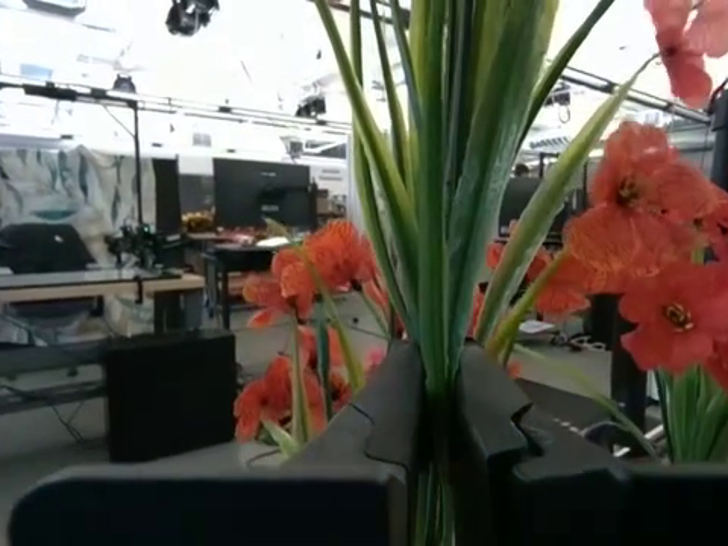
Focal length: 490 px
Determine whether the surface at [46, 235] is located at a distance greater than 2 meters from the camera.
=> Yes.
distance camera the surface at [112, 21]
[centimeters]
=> The camera sees the surface at [112, 21] at a depth of 416.4 centimeters.
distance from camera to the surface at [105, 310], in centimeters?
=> The surface at [105, 310] appears at a camera distance of 289.2 centimeters.
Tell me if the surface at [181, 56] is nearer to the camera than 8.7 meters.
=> Yes.
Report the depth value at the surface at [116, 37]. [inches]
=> The camera is separated from the surface at [116, 37] by 165.1 inches.
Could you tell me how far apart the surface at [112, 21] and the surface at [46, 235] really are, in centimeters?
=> From the surface at [112, 21] to the surface at [46, 235] it is 187.1 centimeters.
